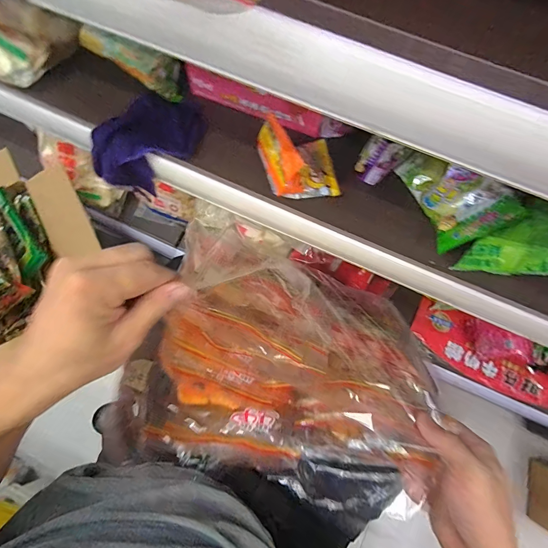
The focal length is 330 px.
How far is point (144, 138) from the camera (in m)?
0.431
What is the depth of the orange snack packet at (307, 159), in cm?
41.5
